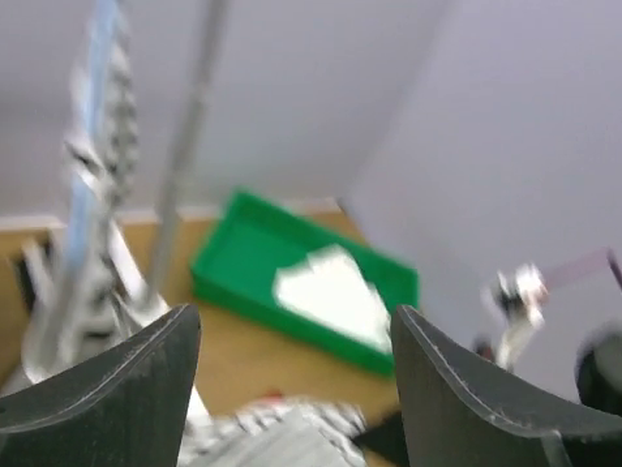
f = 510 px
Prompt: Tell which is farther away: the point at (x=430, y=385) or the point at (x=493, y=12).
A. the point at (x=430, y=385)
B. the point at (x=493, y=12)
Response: B.

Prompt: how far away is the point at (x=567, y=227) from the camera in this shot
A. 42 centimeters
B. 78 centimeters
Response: B.

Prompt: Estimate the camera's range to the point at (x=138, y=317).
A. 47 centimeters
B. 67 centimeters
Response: B.

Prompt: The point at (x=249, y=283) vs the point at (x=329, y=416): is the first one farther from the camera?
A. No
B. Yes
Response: B.

